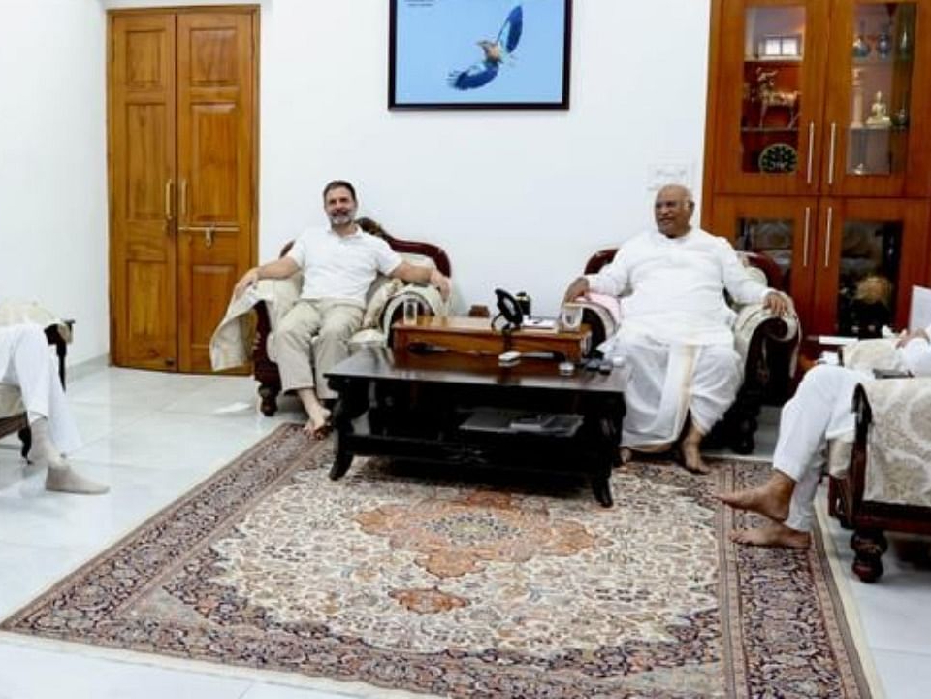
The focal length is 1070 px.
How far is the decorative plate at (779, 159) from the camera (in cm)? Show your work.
Endpoints: (757, 158), (797, 158)
Actual size ≈ 19.7 cm
Size in the image = 797 - 757 = 40 px
Distance = focal length × actual size / size in the image = 1070 × 19.7 / 40 = 527.0 cm
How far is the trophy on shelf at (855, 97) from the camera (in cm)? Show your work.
Endpoints: (858, 66), (855, 127)
Actual size ≈ 29.6 cm
Size in the image = √((858 - 855)² + (127 - 66)²) = 61 px
Distance = focal length × actual size / size in the image = 1070 × 29.6 / 61 = 519.2 cm
